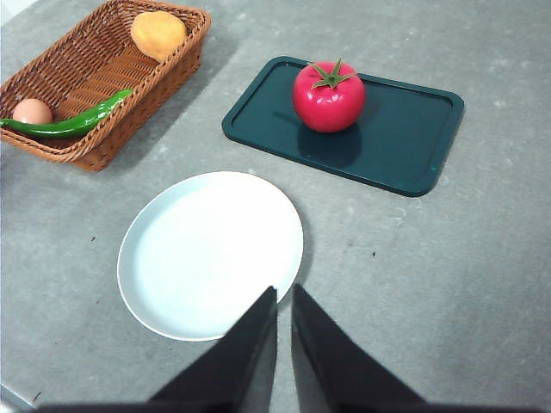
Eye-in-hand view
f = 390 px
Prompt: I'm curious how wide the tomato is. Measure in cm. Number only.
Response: 8.2

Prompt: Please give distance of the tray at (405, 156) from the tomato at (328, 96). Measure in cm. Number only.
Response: 10.8

